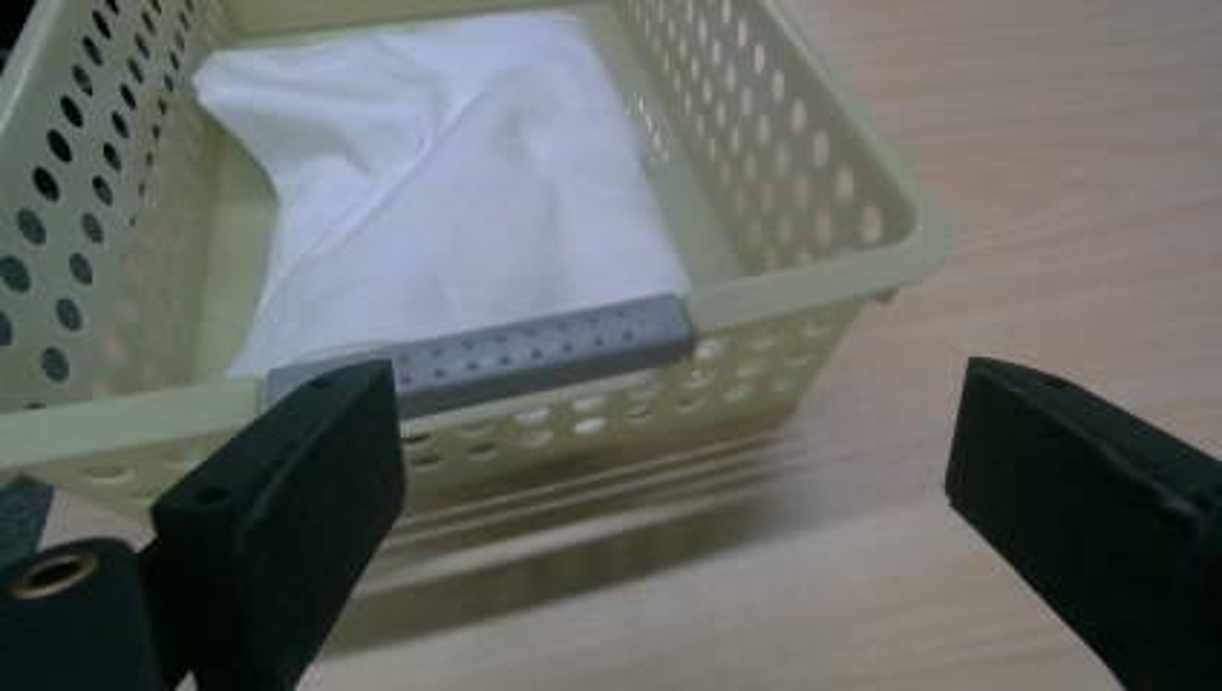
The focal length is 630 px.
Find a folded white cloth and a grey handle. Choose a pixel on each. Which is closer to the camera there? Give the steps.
Folded white cloth: at (462, 202), depth ≈ 19.3 cm
Grey handle: at (549, 349), depth ≈ 11.7 cm
Depths: 11.7 < 19.3
Closer: grey handle
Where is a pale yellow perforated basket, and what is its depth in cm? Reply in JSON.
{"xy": [805, 295], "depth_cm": 12.7}
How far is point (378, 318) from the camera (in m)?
0.162
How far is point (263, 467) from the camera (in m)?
0.065
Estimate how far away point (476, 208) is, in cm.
19.3
